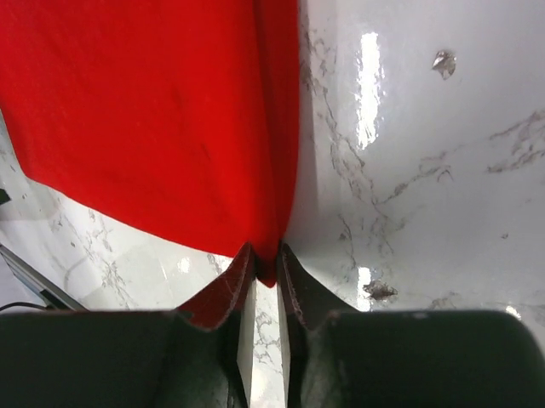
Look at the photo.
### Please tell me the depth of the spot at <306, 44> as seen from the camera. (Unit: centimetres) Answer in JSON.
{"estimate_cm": 10.1}

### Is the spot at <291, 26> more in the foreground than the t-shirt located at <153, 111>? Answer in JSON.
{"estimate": true}

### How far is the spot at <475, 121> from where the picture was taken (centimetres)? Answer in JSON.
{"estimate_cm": 8.5}

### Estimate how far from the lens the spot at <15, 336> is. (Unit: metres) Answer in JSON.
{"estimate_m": 0.033}

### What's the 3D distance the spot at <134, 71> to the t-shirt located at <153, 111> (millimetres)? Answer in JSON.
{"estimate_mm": 19}

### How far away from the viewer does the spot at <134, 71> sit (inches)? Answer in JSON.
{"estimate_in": 5.8}

